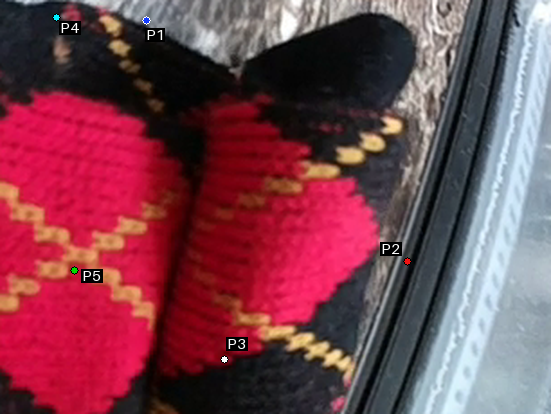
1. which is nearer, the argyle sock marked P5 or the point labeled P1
the argyle sock marked P5
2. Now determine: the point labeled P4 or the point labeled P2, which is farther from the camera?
the point labeled P2
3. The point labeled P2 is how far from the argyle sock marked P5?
13.6 cm
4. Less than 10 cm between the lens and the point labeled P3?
yep
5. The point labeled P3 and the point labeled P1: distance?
5.0 cm
